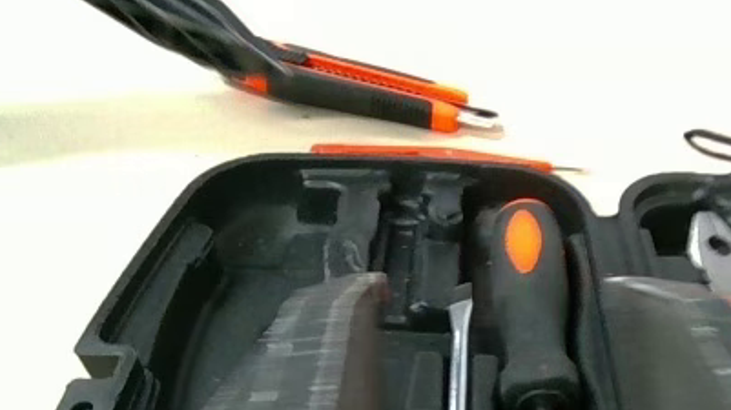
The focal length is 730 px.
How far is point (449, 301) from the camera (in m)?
0.226
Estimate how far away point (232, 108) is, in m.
0.352
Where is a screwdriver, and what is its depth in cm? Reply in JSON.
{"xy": [527, 266], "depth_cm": 22.5}
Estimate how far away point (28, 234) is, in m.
0.266
